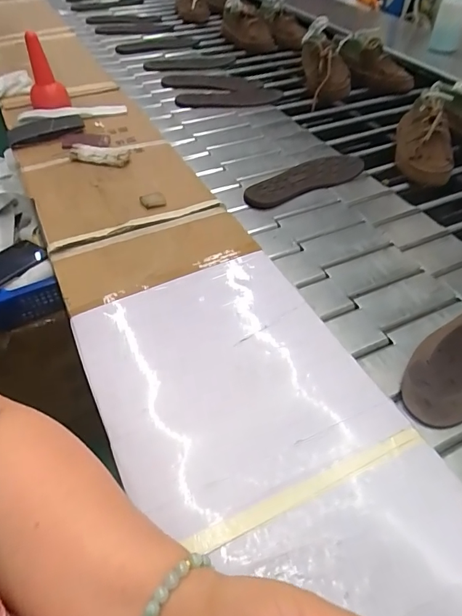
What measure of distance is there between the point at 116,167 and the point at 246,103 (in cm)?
44.2

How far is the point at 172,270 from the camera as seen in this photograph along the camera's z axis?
0.515 m

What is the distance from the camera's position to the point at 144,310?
0.476 m

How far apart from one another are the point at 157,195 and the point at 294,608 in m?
0.546

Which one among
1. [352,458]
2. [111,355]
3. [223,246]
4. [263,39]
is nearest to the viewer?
[352,458]

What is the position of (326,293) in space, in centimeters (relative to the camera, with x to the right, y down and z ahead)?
(12.7, -1.9, 56.3)

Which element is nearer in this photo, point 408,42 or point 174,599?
point 174,599

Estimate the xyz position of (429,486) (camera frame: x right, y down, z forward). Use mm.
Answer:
(159, 143, 338)

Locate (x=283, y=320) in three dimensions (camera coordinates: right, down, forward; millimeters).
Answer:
(58, 14, 468)

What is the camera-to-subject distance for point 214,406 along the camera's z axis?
39.9 cm

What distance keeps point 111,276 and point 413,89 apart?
89.5cm

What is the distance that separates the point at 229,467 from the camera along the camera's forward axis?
1.171 ft

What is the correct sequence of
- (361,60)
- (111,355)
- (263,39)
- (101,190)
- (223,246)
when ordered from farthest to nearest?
(263,39), (361,60), (101,190), (223,246), (111,355)

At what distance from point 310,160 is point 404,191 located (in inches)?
7.07

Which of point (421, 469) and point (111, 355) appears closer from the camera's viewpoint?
point (421, 469)

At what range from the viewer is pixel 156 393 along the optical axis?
408mm

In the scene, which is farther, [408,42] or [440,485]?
[408,42]

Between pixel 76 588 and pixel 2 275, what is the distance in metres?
0.619

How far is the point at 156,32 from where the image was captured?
4.392 ft

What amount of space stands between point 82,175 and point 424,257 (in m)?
0.536

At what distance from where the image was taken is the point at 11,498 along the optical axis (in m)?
0.237

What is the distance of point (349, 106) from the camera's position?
37.21 inches

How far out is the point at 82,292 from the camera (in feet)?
1.622
